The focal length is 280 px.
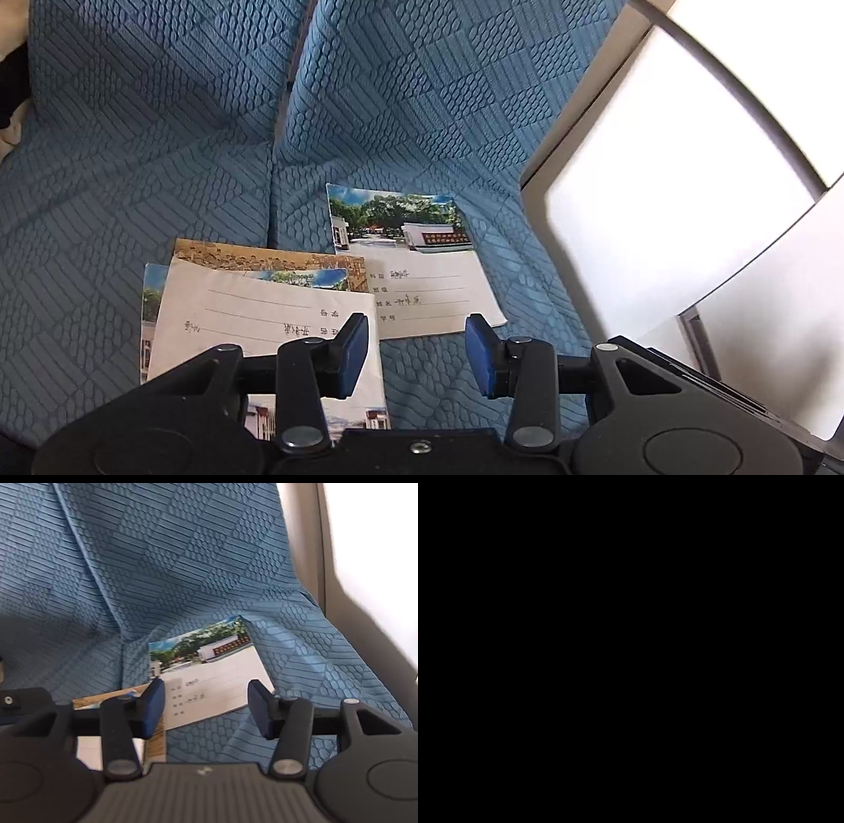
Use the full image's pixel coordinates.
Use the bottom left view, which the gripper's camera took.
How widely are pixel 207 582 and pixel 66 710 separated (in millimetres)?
405

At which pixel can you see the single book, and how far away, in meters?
(209,672), 0.382 meters

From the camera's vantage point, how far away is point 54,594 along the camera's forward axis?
47.4 centimetres

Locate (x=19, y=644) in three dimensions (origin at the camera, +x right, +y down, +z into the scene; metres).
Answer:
(-0.410, -0.007, 0.515)

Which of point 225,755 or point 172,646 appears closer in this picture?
point 225,755

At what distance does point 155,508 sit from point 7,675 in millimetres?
493

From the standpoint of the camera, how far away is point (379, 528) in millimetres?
292

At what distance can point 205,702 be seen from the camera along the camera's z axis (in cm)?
34.5

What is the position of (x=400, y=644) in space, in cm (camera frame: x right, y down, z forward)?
(26.8, -0.5, 33.4)

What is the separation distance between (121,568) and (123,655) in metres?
0.145

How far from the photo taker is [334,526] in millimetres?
413

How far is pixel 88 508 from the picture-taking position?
37.1 centimetres

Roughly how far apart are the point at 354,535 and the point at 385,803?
42.5cm

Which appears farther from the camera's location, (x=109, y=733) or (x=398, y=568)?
(x=398, y=568)

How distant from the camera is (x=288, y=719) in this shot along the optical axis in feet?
0.272

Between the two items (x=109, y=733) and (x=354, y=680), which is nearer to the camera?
(x=109, y=733)

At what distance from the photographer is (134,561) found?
1.402 feet

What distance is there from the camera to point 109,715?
0.272ft
